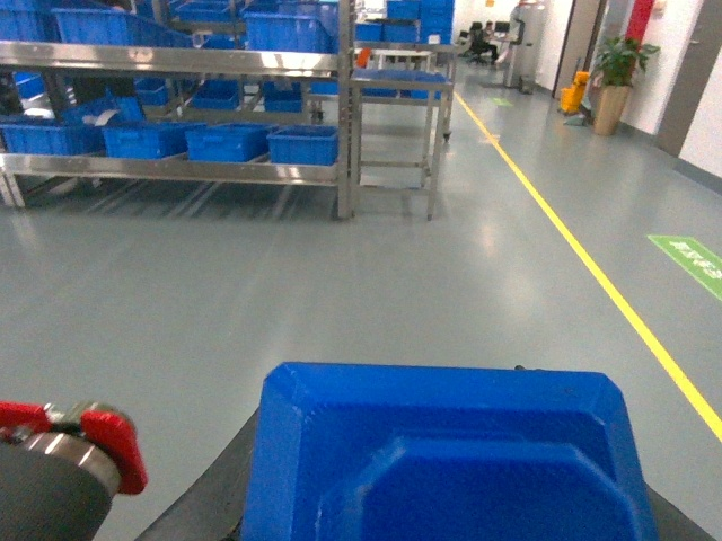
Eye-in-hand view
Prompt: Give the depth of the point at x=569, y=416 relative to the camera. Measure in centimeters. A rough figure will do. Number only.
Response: 6

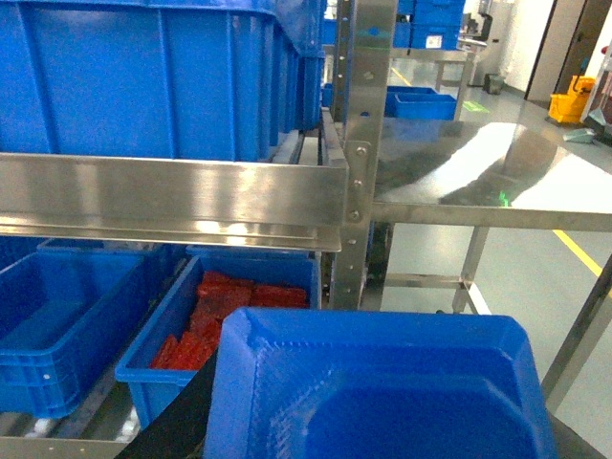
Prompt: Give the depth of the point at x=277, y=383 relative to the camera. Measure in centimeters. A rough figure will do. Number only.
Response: 7

